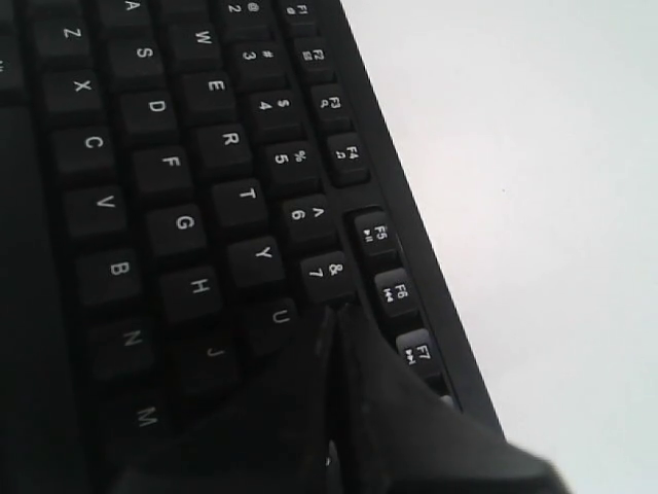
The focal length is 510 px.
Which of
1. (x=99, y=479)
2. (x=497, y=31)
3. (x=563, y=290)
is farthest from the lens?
(x=497, y=31)

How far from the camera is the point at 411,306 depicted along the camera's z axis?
5.90 inches

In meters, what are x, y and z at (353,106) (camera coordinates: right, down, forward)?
(0.008, -0.041, 0.172)

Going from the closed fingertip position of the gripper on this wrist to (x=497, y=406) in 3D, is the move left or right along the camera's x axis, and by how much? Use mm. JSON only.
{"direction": "right", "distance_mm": 56}

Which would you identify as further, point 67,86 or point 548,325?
point 548,325

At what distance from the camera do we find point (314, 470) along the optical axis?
0.170 ft

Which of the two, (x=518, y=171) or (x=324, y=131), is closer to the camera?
(x=324, y=131)

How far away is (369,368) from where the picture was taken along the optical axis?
0.084m

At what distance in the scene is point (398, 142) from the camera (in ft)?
0.649

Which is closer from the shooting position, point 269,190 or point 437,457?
point 437,457

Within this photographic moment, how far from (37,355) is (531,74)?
219 mm

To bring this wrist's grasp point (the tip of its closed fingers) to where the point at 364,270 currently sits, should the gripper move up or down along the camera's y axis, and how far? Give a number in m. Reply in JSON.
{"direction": "up", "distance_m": 0.021}

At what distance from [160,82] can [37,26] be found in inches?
1.51

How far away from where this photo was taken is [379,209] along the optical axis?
161 millimetres

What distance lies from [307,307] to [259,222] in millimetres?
28

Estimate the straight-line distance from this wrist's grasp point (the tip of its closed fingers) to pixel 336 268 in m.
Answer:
0.035

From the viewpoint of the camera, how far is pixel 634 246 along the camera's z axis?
0.708ft

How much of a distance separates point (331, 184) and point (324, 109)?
0.026m

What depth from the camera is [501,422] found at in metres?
0.171

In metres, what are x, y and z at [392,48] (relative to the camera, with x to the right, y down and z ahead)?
(0.027, -0.074, 0.212)

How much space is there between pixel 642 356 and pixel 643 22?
0.597 feet

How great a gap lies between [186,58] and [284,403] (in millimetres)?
123

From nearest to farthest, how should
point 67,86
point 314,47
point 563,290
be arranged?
point 67,86
point 314,47
point 563,290

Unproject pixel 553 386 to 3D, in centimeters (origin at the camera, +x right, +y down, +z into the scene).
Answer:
(8.0, 5.7, 18.2)

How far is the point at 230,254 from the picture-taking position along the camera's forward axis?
0.142 m

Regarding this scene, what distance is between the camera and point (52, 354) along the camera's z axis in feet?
0.404

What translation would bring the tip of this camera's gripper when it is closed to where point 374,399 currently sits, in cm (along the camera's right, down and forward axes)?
(0.5, -0.8, -4.6)
